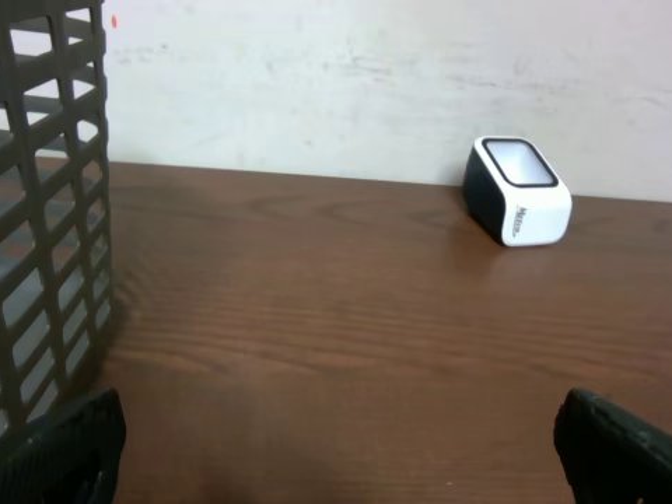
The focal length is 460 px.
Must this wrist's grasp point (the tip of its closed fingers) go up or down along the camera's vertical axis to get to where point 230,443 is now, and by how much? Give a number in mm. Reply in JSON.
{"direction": "down", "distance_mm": 79}

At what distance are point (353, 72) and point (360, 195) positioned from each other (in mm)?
149

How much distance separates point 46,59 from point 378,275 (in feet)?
1.038

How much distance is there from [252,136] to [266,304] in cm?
28.6

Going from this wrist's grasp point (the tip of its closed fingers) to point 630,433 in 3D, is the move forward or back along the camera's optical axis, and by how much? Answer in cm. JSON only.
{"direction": "back", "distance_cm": 2.2}

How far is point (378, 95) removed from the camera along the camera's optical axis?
0.568 metres

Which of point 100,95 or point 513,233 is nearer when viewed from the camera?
point 100,95

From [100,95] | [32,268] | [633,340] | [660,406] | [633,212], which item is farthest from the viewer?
[633,212]

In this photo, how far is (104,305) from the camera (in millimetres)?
280

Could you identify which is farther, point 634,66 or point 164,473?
point 634,66

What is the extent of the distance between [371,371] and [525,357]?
0.129 meters

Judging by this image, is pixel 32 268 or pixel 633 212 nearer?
pixel 32 268

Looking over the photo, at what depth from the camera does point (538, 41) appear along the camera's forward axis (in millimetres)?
546

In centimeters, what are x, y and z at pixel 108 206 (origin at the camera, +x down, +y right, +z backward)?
(-2.6, -13.0, -25.9)

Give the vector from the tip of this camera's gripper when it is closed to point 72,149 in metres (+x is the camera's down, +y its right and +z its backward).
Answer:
(-0.080, -0.117, -0.107)

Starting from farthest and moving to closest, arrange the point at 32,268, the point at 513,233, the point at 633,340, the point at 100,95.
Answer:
the point at 513,233
the point at 633,340
the point at 100,95
the point at 32,268

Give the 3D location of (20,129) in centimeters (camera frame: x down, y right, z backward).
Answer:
(-4.4, -11.3, -16.2)

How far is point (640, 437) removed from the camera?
0.071 meters

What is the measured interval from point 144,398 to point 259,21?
16.70 inches

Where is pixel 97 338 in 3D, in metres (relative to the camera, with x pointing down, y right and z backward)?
(0.052, -0.145, -0.275)

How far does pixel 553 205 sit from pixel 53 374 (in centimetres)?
47.2

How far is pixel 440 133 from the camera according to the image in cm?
60.0

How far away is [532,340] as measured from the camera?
37.7 cm

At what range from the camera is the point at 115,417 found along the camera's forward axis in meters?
0.099

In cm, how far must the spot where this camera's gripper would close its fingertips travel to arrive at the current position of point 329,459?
19.3

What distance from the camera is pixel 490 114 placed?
590 millimetres

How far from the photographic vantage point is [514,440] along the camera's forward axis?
292 millimetres
